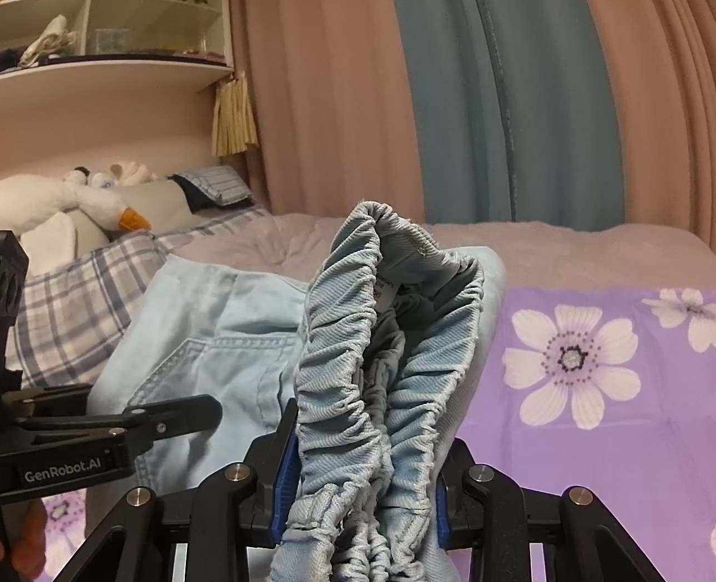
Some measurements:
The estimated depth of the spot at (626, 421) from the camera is 305 mm.
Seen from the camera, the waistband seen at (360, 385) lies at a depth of 87 mm.
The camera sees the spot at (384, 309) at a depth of 104 mm.
